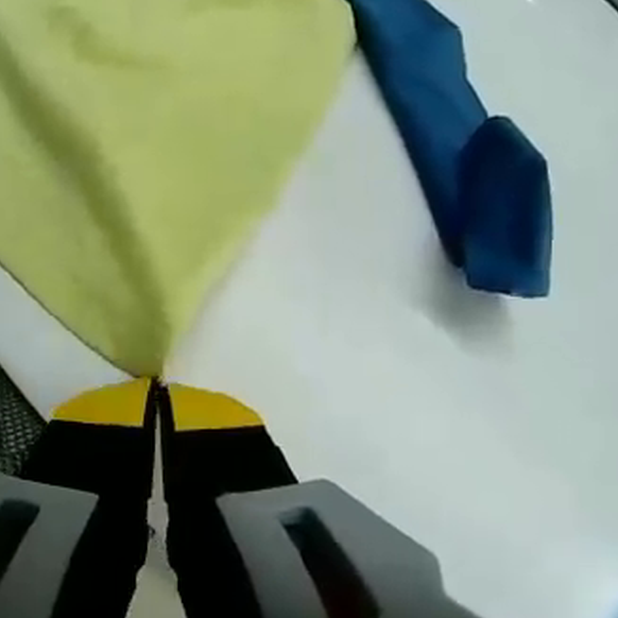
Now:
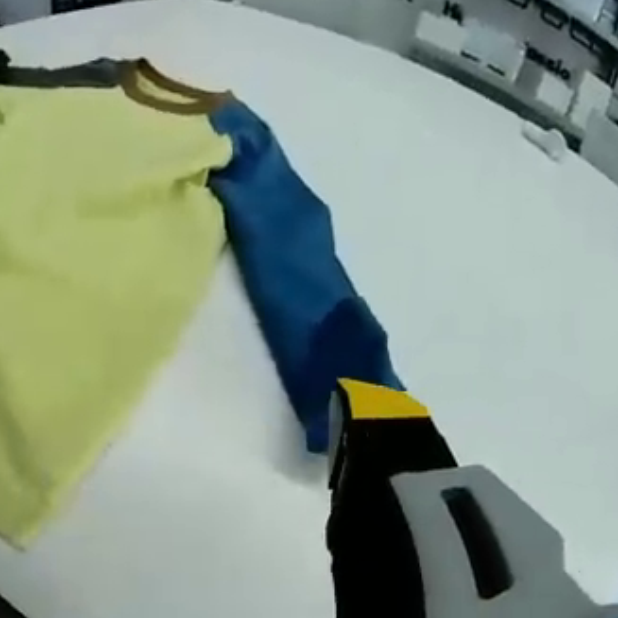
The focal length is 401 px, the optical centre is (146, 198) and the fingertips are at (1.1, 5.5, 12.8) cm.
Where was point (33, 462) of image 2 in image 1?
[143, 271]
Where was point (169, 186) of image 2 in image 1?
out of view
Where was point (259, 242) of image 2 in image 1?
[392, 51]
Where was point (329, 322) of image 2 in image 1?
[474, 145]
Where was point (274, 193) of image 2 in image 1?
[401, 7]
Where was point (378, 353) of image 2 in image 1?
[538, 181]
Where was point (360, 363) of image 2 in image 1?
[517, 190]
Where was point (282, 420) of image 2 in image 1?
[430, 247]
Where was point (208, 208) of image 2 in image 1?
[335, 5]
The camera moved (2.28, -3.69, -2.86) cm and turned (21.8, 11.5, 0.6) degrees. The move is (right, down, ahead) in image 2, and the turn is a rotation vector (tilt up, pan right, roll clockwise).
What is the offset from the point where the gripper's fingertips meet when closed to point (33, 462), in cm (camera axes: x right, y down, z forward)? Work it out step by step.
In image 1: (143, 271)
Lens distortion: too large to triangulate
Estimated depth ≈ 13.8 cm
Right of the camera ≈ -4.8 cm
Down from the camera ≈ 11.2 cm
From the fingertips = (right, down, depth) − fingertips = (-4.8, 11.2, 13.8) − (1.1, 5.5, 12.8) = (-5.9, 5.7, 1.0) cm
If I closed now, would that point be between the fingertips? no
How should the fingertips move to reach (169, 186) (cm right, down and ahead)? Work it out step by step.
In image 1: out of view, so can't triangulate
Estimated depth ≈ 28.6 cm
Right of the camera = (x − centre x) × depth ÷ focal length = (169 − 146) × 28.6 ÷ 401 = 1.6 cm
Down from the camera = (y − centre y) × depth ÷ focal length = (186 − 198) × 28.6 ÷ 401 = -0.9 cm
From the fingertips = (right, down, depth) − fingertips = (1.6, -0.9, 28.6) − (1.1, 5.5, 12.8) = (0.5, -6.4, 15.8) cm
If I closed now, would that point be between the fingertips? no
